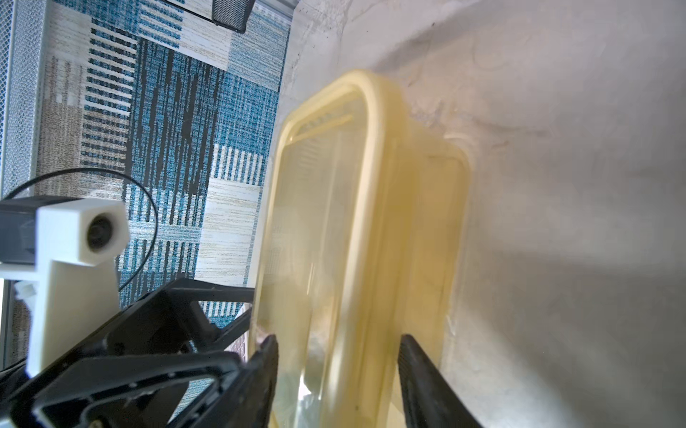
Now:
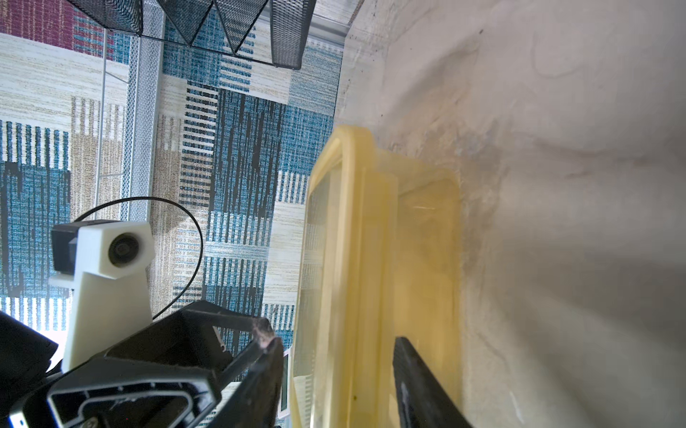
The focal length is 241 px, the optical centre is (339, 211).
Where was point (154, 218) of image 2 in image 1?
[40, 189]
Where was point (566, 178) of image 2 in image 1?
[491, 146]
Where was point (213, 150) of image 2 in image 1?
[130, 111]
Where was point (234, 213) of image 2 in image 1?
[158, 188]
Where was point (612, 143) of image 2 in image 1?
[522, 120]
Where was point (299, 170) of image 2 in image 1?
[238, 145]
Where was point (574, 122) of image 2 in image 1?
[499, 104]
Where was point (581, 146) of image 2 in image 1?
[503, 122]
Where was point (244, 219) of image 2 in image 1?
[170, 196]
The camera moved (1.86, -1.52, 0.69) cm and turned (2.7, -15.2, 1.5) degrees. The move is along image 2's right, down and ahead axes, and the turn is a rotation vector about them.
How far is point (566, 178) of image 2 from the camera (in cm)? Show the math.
In image 1: (491, 146)
Lens distortion: small
Corrected for the turn = (491, 146) rotated by (-2.7, 15.2, -1.5) degrees = (596, 138)
Shift in y = 138 - 178 = -40 px
Pixels from centre = 138 - 211 = -73 px
Depth = (focal length × move down - pixels from centre × move ahead) / shift = (241 × (-1.52) - (-73) × 0.69) / (-40) = (-366.32 - (-50.37)) / (-40) = -315.95 / (-40) = 7.9 cm
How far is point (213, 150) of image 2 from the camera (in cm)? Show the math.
In image 1: (130, 111)
Lens distortion: small
Corrected for the turn = (130, 111) rotated by (-2.7, 15.2, -1.5) degrees = (223, 143)
Shift in x = 223 - 213 = 10 px
Pixels from centre = 223 - 339 = -116 px
Depth = (focal length × move right - pixels from centre × move ahead) / shift = (241 × 1.86 - (-116) × 0.69) / 10 = (448.26 - (-80.04)) / 10 = 528.3 / 10 = 52.8 cm
